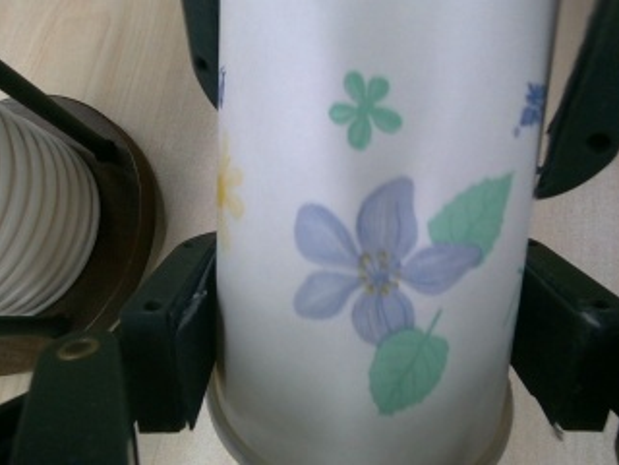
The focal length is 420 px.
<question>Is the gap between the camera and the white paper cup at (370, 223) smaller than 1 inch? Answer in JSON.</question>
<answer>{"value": false}</answer>
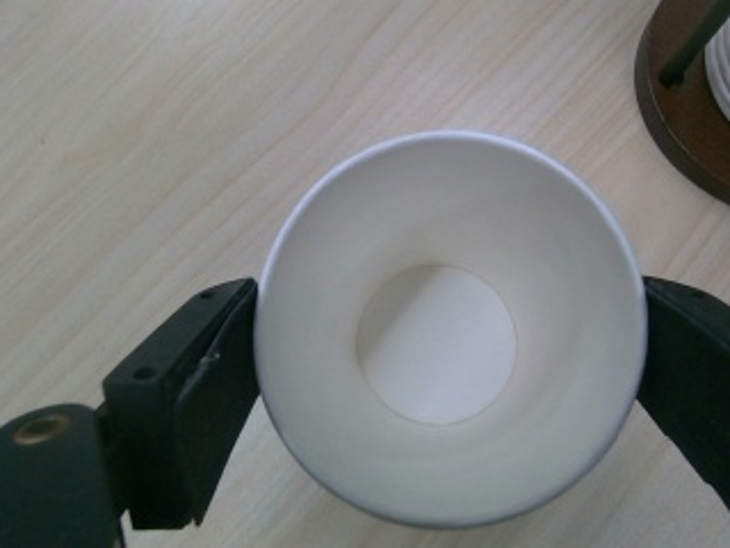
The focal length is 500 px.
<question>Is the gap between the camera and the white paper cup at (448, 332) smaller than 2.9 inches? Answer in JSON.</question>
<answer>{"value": false}</answer>
